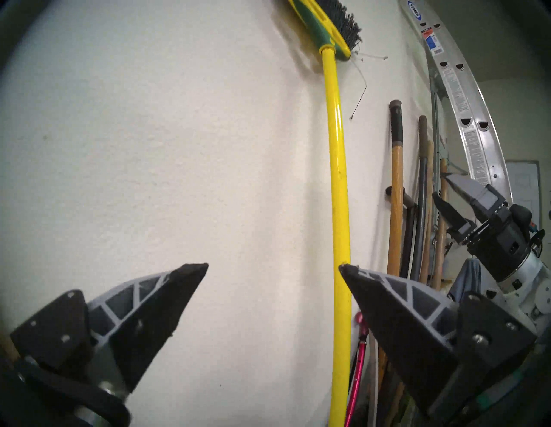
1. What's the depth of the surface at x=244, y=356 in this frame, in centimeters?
34.8 centimeters
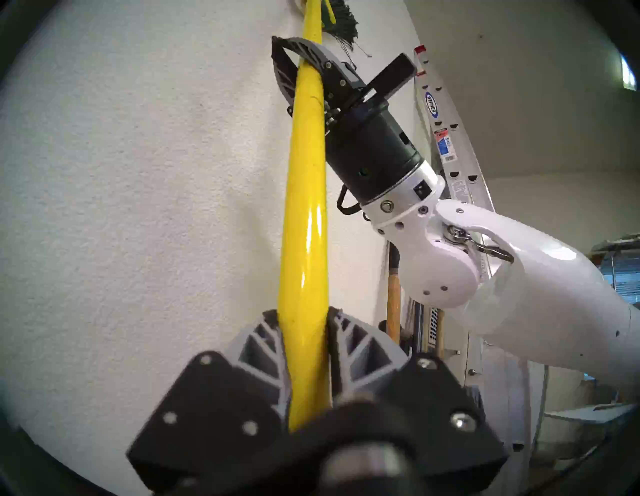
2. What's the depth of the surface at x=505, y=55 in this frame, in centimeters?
145.0 centimeters
